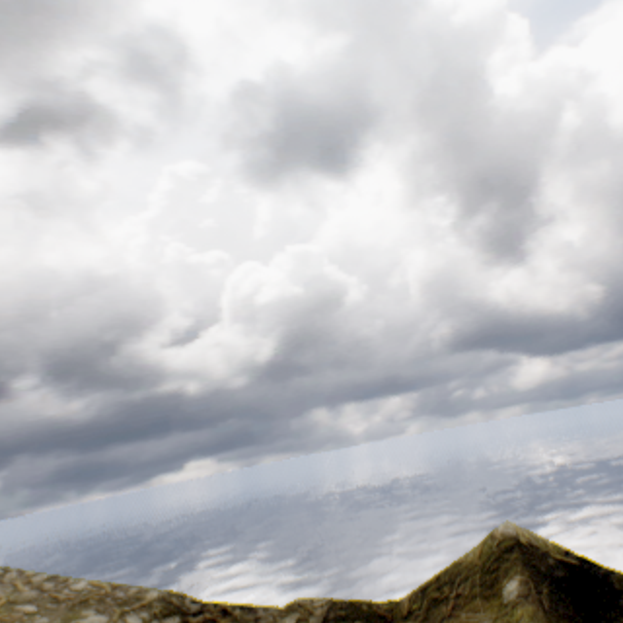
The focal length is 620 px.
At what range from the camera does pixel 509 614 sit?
26289mm

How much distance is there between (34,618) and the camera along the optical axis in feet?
94.4

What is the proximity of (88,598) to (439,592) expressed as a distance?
52.2 ft

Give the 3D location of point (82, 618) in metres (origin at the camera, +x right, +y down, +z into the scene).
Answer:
(-9.62, 12.96, 29.08)

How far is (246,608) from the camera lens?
30.9 metres

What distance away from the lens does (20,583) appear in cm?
3132

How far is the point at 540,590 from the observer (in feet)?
87.6

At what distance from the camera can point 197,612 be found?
1211 inches

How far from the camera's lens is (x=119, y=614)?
29617 mm

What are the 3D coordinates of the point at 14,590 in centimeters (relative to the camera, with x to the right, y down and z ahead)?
(-1314, 1235, 3053)

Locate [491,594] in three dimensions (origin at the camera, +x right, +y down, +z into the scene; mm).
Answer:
(7848, 11934, 27628)

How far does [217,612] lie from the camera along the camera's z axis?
101ft

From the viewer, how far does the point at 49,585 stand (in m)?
31.4
